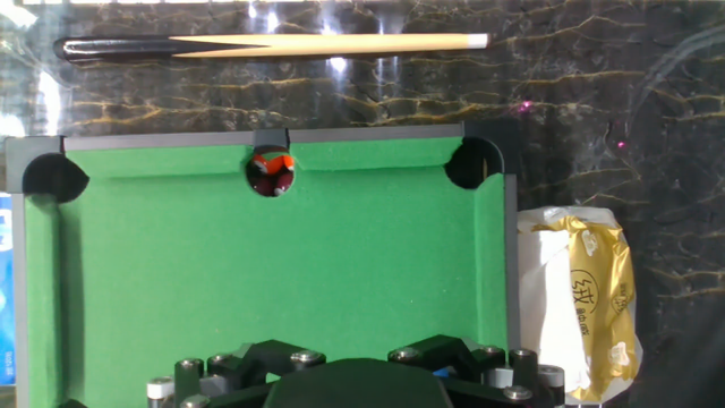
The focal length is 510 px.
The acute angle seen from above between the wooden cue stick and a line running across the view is 2°.
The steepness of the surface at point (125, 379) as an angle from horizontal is 1°.
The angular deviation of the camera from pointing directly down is 0°.
